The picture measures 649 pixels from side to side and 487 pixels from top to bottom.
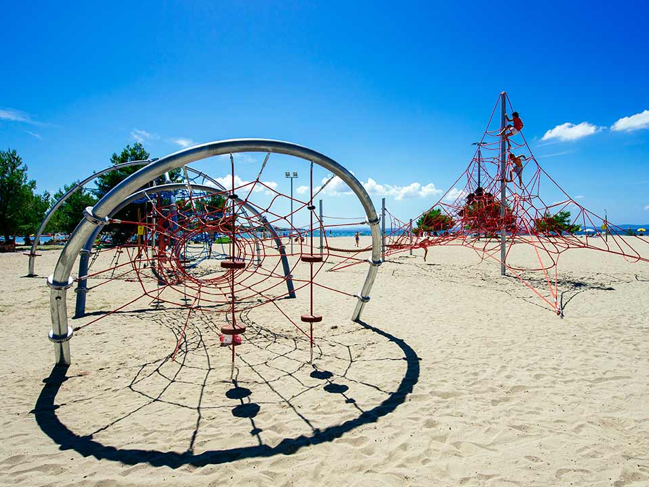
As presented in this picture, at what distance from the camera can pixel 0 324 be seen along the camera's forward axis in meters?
7.43

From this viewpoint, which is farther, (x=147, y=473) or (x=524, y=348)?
(x=524, y=348)

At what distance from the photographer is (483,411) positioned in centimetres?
375

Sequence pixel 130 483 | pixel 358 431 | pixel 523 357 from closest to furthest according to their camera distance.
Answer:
pixel 130 483 → pixel 358 431 → pixel 523 357

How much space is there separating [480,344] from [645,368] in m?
2.14

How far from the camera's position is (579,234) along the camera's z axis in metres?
49.4

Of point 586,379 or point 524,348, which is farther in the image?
point 524,348

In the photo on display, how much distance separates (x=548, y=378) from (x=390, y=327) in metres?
2.96

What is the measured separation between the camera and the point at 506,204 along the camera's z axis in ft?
37.4

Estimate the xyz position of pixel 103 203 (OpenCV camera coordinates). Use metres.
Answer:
(-2.40, -0.44, 4.05)

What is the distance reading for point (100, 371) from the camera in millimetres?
5101

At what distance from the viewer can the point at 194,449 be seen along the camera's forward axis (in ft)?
10.8

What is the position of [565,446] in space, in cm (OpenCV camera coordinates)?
(217, 182, 309)

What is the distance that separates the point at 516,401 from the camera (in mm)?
3917

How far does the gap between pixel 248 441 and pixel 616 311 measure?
829 centimetres

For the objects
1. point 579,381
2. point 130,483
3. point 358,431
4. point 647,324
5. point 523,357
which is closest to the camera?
point 130,483

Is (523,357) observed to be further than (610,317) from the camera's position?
No

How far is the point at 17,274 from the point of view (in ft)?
47.2

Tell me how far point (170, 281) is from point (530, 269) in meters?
12.9

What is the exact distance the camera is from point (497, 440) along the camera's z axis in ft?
10.6

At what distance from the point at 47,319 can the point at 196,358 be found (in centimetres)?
436

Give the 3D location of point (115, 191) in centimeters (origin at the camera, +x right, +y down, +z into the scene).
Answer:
(-223, -56, 397)

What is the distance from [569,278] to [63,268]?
45.0 feet
